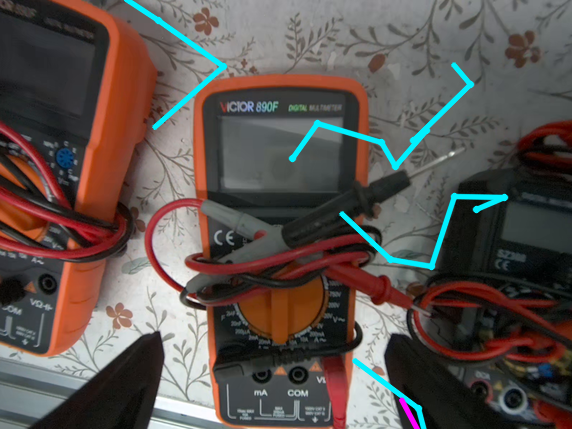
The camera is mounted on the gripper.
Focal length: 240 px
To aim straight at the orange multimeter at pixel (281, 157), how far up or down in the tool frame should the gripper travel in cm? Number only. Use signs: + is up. +5.5
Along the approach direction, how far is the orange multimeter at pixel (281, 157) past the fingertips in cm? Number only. 6.0
